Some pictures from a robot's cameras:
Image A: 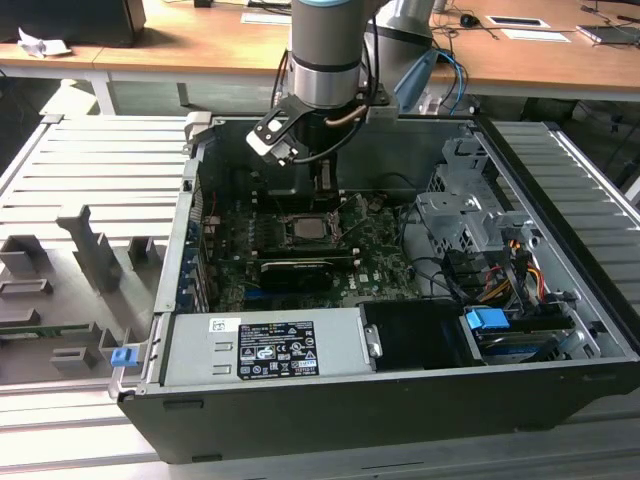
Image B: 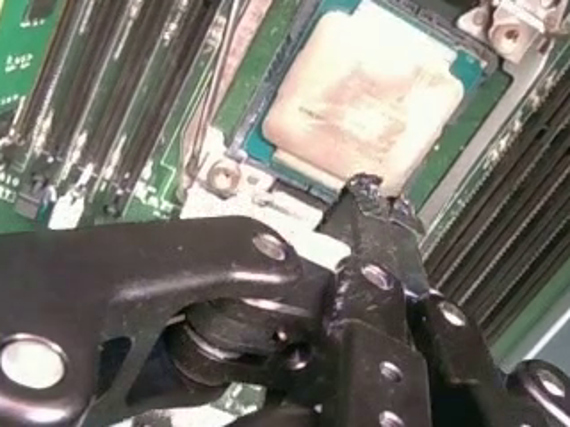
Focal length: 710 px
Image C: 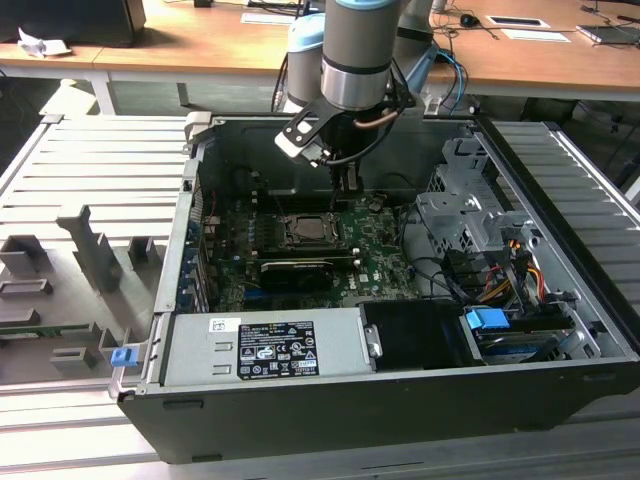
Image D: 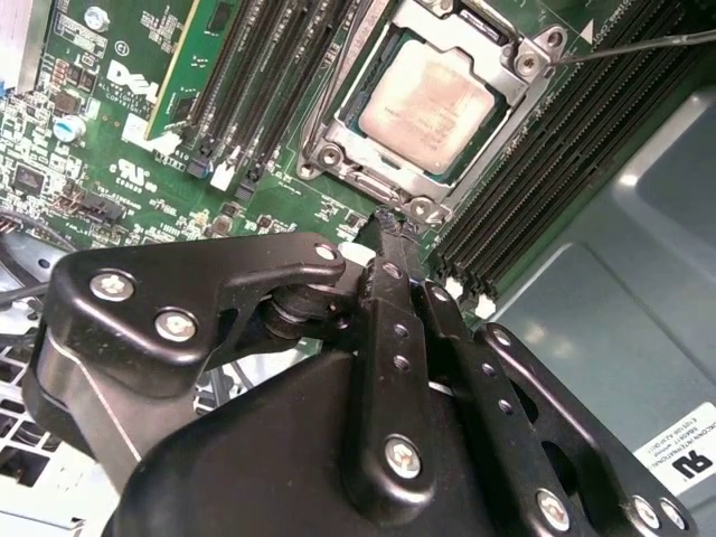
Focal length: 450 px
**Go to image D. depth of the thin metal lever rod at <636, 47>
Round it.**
Roughly 13 centimeters.

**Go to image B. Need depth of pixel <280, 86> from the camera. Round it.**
It's 19 centimeters away.

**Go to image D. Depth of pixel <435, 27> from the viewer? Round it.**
The camera is 16 centimeters from pixel <435, 27>.

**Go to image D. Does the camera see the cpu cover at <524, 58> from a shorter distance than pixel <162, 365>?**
No.

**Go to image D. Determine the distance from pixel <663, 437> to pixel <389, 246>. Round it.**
It comes to 10 centimeters.

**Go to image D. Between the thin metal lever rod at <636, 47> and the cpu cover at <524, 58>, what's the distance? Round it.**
About 4 centimeters apart.

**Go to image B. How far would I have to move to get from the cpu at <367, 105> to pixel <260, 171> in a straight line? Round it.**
Somewhere around 4 centimeters.

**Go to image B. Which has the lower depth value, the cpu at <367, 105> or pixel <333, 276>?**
Pixel <333, 276>.

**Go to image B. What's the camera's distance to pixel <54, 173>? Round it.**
Approximately 20 centimeters.

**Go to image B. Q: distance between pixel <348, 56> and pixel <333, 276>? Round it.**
approx 8 centimeters

